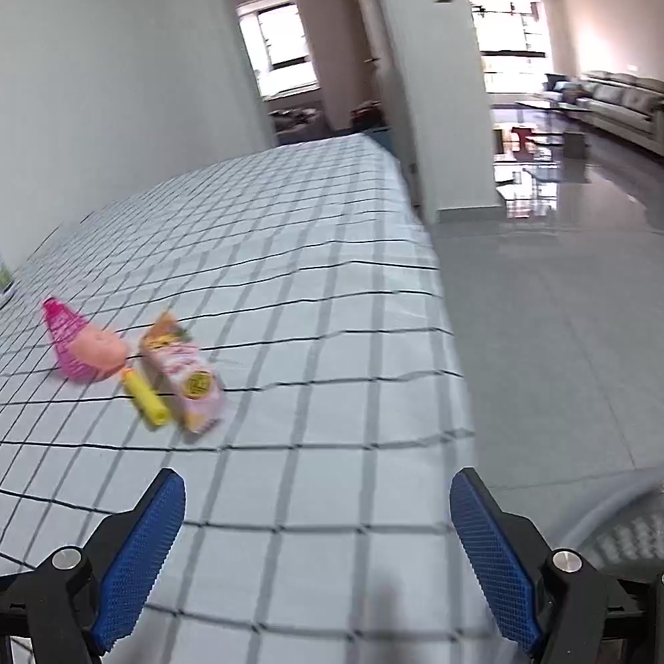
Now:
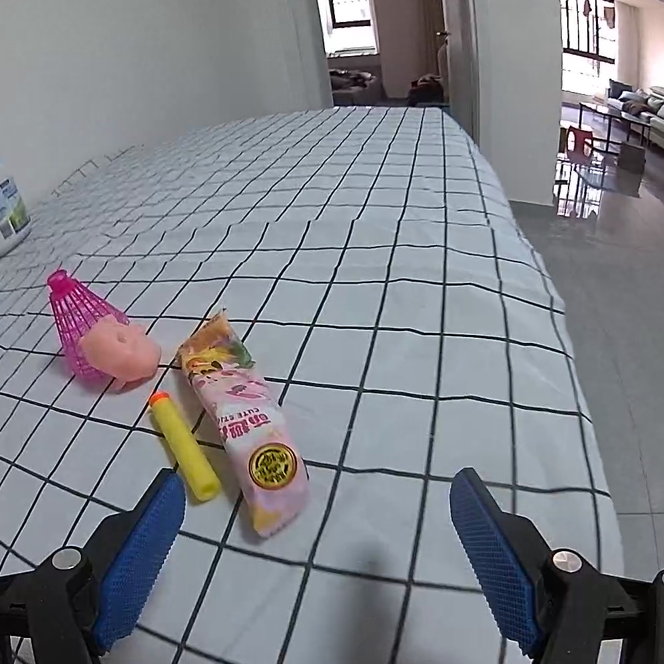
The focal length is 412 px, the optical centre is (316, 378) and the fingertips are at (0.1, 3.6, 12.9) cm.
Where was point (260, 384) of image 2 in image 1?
[198, 351]
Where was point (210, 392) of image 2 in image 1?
[162, 357]
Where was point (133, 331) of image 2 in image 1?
[108, 334]
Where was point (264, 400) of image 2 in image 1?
[197, 354]
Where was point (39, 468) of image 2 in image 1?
[45, 439]
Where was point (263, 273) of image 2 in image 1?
[201, 286]
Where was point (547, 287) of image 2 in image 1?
[419, 252]
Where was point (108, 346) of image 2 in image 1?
[90, 344]
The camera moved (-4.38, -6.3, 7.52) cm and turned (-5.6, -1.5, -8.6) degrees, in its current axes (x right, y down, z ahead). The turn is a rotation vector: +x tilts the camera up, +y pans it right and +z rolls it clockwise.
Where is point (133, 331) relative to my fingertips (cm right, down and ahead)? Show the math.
Same point in image 1: (108, 334)
Lens distortion: too large to triangulate
Depth by eye ≈ 22.8 cm
Right of the camera ≈ -11.0 cm
Down from the camera ≈ -2.8 cm
Offset = (right, down, depth) - fingertips = (-11.0, -2.8, 22.8) - (0.1, 3.6, 12.9) = (-11.1, -6.4, 9.9) cm
Between the fingers? no
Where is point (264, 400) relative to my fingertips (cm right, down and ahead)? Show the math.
Same point in image 1: (197, 354)
Lens distortion: small
Corrected for the turn = (197, 354) rotated by (5.6, 1.5, 8.6) degrees = (215, 297)
Shift in y = 297 - 400 = -103 px
Pixels from centre = 297 - 378 = -81 px
Depth = (focal length * move down - pixels from centre * move ahead) / shift = (412 * (-6.3) - (-81) * 7.52) / (-103) = (-2595.6 - (-609.12)) / (-103) = -1986.48 / (-103) = 19.3 cm
Right of the camera = (x - centre x) * depth / focal length = (264 - 316) * 19.3 / 412 = -2.4 cm
Down from the camera = (y - centre y) * depth / focal length = (400 - 378) * 19.3 / 412 = 1.0 cm
Offset = (right, down, depth) - fingertips = (-2.4, 1.0, 19.3) - (0.1, 3.6, 12.9) = (-2.5, -2.6, 6.4) cm
Between the fingers? no
